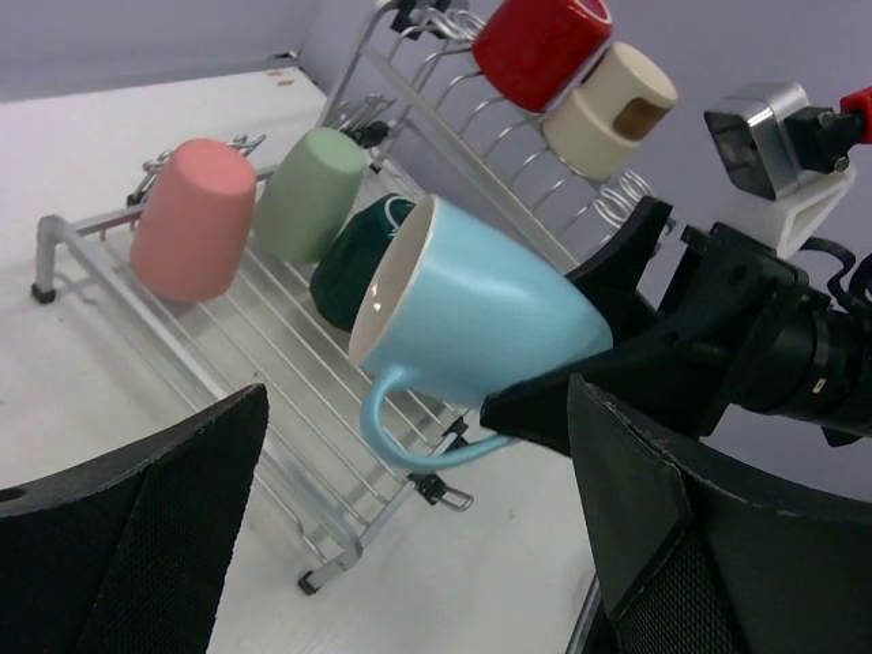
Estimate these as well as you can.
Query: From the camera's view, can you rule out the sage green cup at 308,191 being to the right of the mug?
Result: yes
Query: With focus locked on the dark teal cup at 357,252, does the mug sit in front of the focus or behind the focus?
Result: in front of the focus
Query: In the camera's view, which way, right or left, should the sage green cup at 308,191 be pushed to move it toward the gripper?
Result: right
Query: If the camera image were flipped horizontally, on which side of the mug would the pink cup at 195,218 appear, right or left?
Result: right
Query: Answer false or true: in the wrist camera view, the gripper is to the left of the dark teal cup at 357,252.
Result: false
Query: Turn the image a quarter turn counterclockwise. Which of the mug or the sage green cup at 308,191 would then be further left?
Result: the sage green cup
